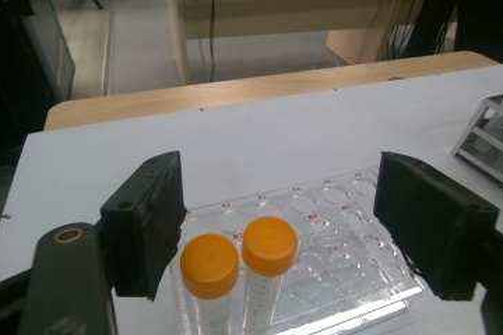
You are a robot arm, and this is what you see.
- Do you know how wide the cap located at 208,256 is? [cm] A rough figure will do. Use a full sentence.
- The real width of the cap located at 208,256 is roughly 2 cm.
